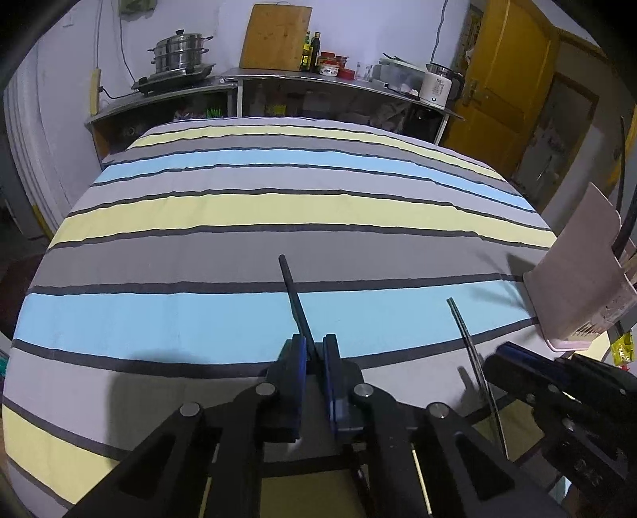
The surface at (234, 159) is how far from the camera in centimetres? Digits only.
23.7
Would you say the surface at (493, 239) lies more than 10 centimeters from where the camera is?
Yes
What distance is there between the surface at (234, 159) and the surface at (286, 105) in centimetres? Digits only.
117.0
